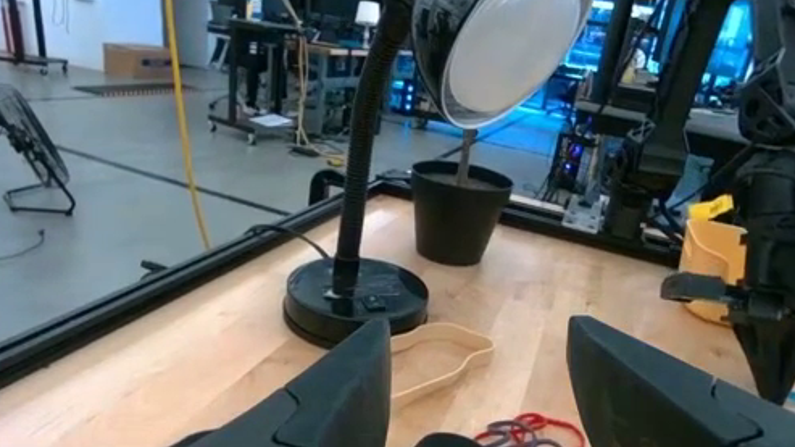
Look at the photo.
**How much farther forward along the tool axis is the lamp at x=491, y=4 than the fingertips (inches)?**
8.3 inches

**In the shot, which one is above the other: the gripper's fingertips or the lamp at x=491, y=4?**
the lamp at x=491, y=4

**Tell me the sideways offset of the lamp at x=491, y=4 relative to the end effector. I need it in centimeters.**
right by 2.3 centimeters

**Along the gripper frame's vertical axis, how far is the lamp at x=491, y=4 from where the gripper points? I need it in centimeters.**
up by 8.1 centimeters

